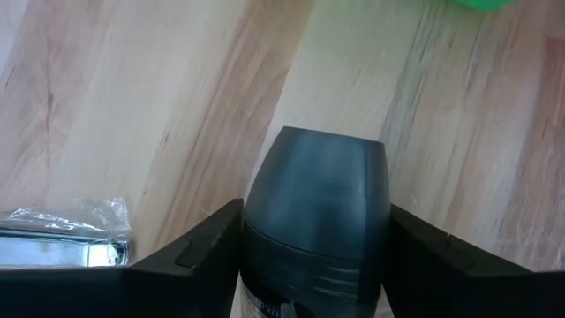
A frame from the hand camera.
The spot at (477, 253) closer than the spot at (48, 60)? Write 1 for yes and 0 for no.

1

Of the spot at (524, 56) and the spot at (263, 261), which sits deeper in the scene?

The spot at (524, 56) is deeper.

